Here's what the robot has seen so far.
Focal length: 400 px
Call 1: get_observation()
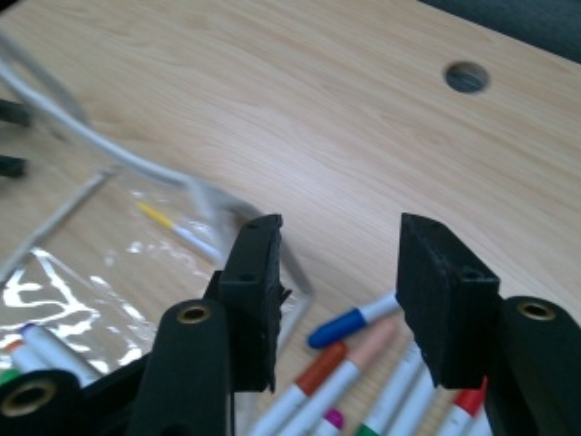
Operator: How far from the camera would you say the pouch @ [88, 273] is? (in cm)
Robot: 35.3 centimeters.
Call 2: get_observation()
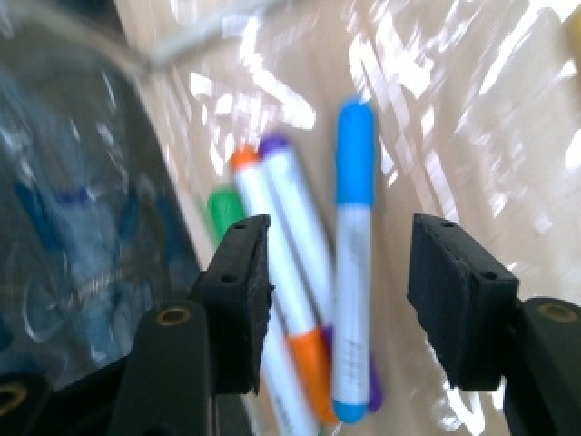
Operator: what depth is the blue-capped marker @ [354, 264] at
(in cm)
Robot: 17.4 centimeters.
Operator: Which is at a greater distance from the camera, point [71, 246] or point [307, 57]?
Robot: Point [71, 246].
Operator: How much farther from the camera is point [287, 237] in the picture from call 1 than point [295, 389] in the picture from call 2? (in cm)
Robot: 17.0 centimeters.
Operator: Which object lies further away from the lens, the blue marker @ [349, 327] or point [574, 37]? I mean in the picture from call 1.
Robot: Point [574, 37].
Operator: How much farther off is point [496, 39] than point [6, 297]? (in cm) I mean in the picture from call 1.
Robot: 9.5 centimeters.
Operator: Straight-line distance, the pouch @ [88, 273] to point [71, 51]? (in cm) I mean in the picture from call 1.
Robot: 29.9 centimeters.
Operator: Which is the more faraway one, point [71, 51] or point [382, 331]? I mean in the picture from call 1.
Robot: Point [71, 51].
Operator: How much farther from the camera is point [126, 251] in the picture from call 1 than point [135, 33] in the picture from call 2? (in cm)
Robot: 16.6 centimeters.
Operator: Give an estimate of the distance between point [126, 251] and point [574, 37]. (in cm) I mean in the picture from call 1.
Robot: 157.4 centimeters.
